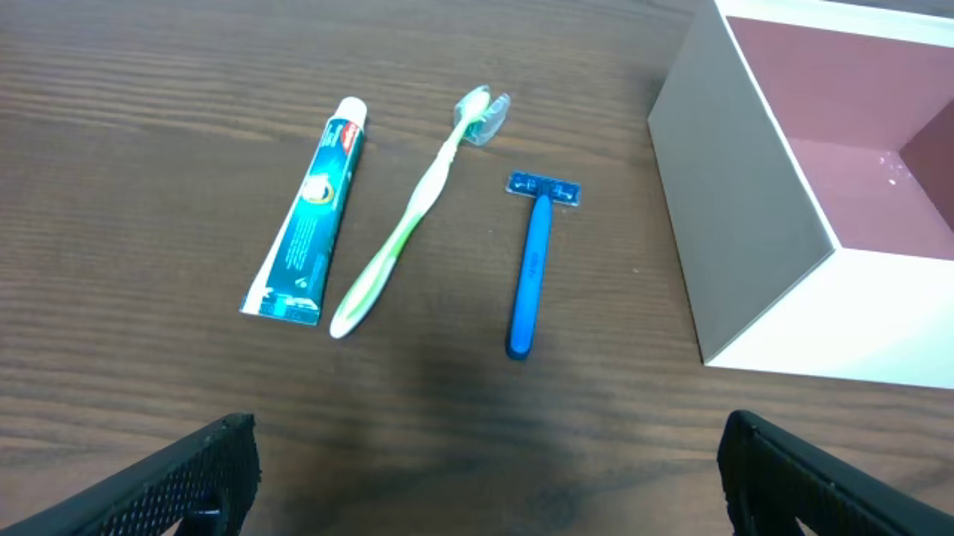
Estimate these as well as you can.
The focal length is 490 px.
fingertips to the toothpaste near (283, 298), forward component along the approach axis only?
119 millimeters

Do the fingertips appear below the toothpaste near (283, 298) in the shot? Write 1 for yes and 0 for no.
1

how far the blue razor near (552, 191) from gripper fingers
205 millimeters

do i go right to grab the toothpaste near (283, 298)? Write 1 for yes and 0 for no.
0

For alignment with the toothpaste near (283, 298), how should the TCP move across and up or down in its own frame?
88 millimeters left; 36 millimeters down

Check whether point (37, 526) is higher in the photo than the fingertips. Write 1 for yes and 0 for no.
0

